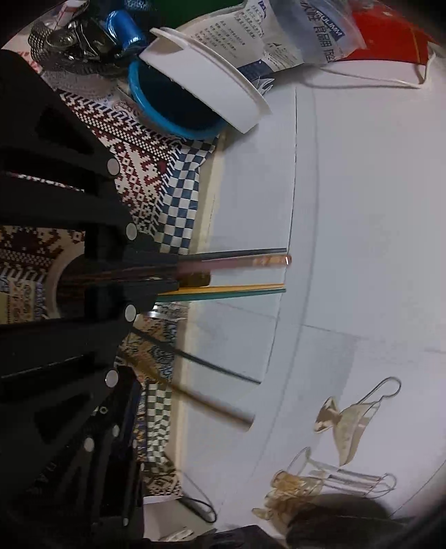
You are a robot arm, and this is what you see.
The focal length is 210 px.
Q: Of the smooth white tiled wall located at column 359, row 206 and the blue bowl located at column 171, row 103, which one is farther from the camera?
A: The blue bowl.
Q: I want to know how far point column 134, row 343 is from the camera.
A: 27.4 centimetres.
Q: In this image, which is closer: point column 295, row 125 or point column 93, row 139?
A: Point column 93, row 139.
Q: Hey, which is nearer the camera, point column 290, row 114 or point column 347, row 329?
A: Point column 347, row 329.
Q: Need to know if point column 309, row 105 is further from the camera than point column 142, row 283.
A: Yes.
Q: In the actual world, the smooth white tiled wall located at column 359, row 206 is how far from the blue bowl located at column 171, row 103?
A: 27.3 centimetres.
